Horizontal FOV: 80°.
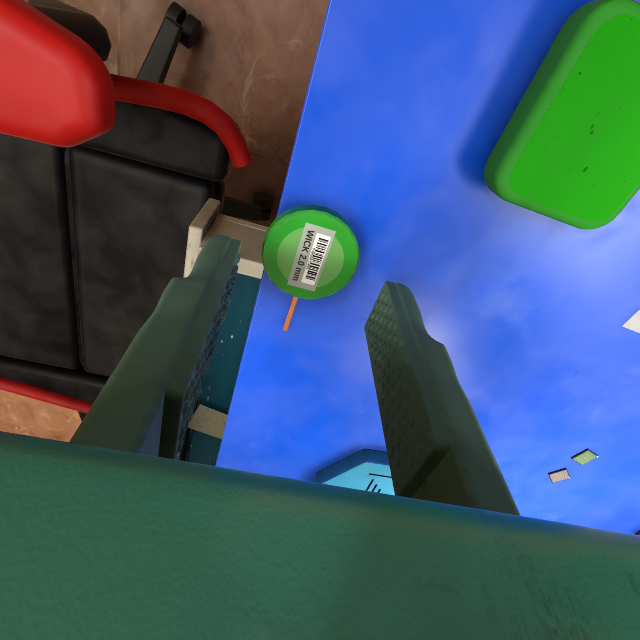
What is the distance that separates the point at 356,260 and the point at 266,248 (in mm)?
34

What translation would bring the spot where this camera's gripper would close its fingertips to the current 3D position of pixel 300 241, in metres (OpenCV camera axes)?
(-0.003, -0.011, -0.006)

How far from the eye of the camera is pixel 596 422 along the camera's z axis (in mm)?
211

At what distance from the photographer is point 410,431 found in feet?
0.30

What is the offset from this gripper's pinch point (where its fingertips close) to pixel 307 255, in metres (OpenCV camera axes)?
(0.000, -0.007, -0.002)

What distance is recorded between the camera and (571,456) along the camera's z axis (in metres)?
0.23

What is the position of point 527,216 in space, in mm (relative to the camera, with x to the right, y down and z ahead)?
(78, -39, 142)

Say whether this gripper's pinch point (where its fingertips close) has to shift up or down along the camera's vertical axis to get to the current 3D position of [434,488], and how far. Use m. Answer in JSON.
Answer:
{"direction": "down", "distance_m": 0.054}

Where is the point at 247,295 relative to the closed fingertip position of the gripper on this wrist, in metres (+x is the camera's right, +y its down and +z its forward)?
(-0.047, 0.000, 0.127)

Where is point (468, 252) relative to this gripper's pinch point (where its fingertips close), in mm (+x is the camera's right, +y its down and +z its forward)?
(63, -9, 5)

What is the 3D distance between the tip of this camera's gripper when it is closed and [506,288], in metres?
0.09

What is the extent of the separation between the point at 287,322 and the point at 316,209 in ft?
0.18

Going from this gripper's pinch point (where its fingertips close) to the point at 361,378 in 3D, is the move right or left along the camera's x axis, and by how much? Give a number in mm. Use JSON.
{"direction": "right", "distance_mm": 25}

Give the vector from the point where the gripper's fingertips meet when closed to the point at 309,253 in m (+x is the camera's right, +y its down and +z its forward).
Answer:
(0.001, -0.007, -0.003)

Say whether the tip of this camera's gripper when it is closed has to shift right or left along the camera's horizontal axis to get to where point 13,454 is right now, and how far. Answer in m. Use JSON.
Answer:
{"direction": "left", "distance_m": 0.028}

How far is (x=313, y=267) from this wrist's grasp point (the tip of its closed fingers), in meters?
0.003

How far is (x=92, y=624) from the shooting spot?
3.2 centimetres

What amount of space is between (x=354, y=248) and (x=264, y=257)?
3.4cm

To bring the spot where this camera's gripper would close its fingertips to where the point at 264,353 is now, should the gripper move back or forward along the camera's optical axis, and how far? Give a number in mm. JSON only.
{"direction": "forward", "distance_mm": 34}

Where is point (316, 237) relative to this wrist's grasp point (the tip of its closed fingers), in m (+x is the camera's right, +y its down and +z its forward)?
(0.003, -0.013, -0.007)
